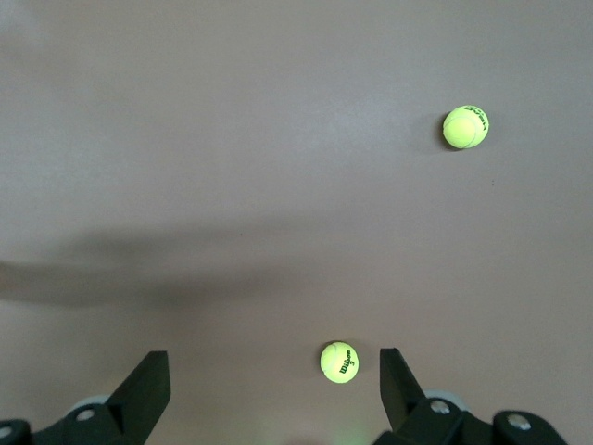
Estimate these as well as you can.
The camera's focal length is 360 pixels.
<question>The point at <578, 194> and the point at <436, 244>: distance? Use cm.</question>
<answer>25.6 cm</answer>
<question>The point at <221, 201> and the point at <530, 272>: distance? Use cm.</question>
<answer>56.7 cm</answer>
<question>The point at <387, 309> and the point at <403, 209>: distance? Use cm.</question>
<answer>18.5 cm</answer>
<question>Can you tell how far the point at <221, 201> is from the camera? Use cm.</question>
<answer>63.1 cm</answer>
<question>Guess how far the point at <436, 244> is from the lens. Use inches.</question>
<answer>25.0 in</answer>
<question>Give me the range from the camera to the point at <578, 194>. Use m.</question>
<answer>0.615 m</answer>
